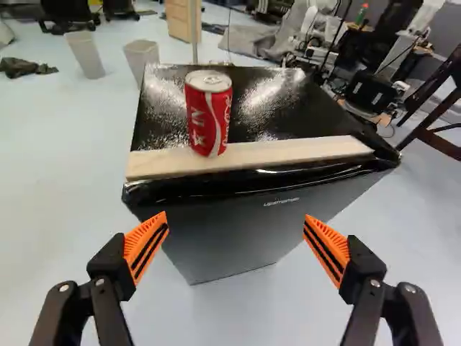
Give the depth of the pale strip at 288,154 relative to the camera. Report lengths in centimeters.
Roughly 29.7 centimeters from the viewpoint.
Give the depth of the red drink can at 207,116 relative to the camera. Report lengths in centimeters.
Roughly 21.3 centimeters from the viewpoint.
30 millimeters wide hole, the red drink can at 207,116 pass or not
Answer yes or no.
No
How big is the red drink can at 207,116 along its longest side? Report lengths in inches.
4.5 inches, roughly.
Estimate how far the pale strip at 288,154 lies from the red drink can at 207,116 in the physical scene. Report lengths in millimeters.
I get 154 millimeters.
